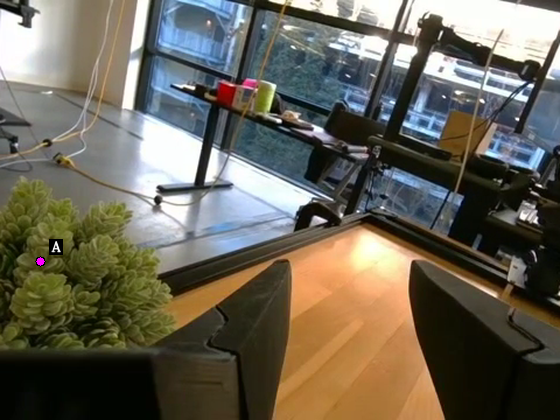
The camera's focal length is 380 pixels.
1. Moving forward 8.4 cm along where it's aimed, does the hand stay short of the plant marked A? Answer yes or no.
No.
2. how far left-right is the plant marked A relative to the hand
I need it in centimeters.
Left: 14.1 cm.
